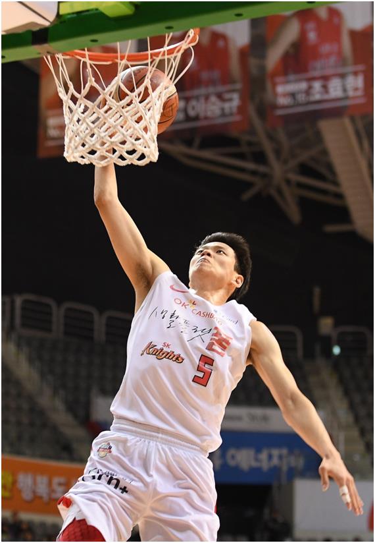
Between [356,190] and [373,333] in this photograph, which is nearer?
[356,190]

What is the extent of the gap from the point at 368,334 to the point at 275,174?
4414 mm

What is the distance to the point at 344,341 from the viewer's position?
2111 cm

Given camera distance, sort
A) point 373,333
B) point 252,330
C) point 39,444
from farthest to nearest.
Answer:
point 373,333 > point 39,444 > point 252,330

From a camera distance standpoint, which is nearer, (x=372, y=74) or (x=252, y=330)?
(x=252, y=330)

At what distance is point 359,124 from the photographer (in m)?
16.8

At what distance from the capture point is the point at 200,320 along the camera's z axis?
12.7 ft

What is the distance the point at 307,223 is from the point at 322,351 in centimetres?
318

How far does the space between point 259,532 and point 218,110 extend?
735 cm

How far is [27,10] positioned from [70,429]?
13058 millimetres

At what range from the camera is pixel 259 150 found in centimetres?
2078

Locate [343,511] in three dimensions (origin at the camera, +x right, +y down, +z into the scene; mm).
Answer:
(2587, 3987, 14453)

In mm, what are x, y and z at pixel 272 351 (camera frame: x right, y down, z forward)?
(383, 359, 3906)

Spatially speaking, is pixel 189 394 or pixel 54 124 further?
pixel 54 124

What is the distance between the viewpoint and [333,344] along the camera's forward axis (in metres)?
20.6

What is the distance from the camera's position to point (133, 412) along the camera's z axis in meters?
3.67

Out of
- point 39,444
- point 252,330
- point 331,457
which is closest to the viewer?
point 331,457

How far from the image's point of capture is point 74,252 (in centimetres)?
1866

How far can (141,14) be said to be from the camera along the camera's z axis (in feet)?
12.4

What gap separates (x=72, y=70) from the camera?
686cm

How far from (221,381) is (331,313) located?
57.1 ft

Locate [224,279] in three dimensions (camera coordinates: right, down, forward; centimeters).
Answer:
(18, 4, 412)

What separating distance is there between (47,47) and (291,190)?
17.7 m
